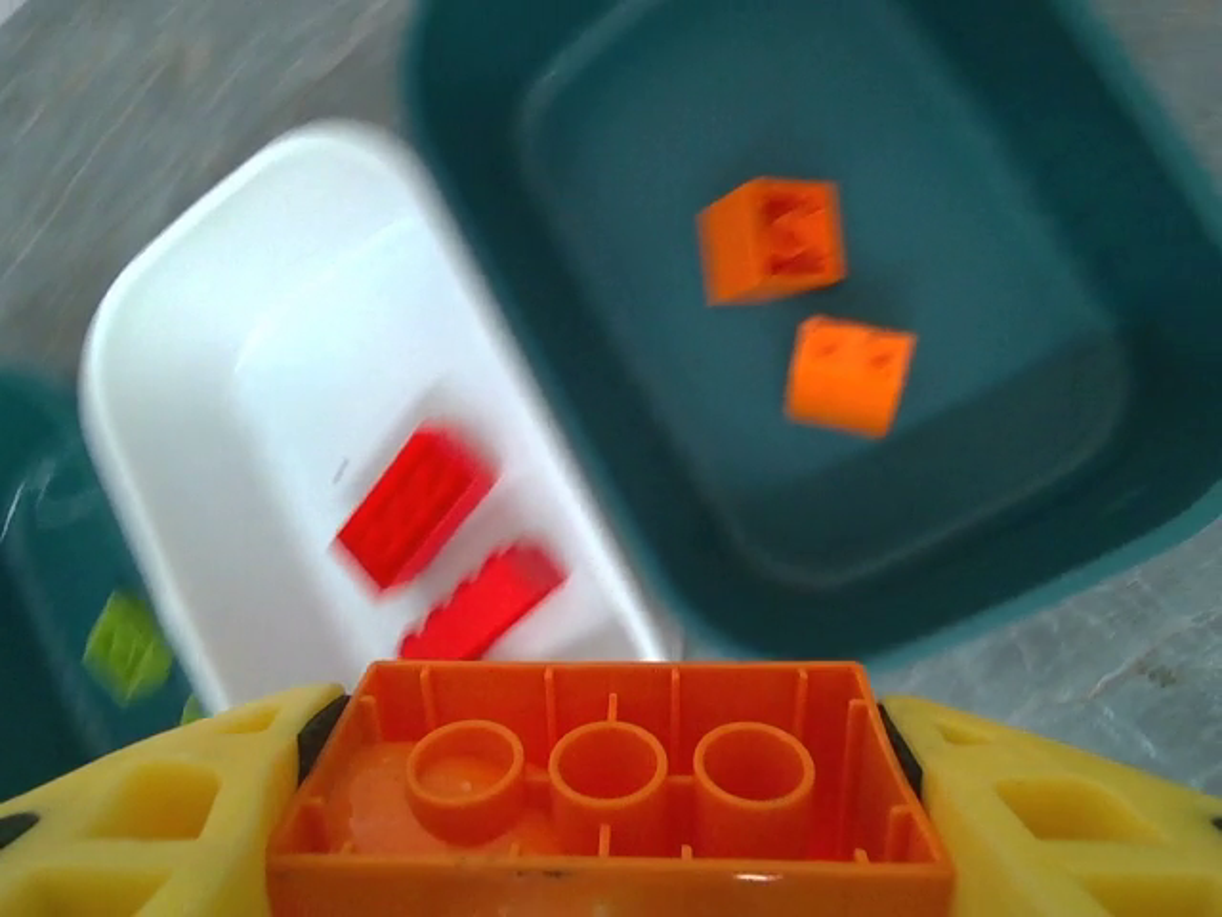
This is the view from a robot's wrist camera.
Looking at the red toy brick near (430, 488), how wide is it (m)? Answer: I'd say 0.034 m.
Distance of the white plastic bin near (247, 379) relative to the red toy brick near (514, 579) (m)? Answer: roughly 0.162 m
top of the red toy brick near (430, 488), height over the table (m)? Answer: Its top is 0.026 m up.
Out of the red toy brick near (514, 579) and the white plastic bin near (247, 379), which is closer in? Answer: That's the red toy brick.
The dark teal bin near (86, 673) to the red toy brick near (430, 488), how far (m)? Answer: Estimated: 0.238 m.
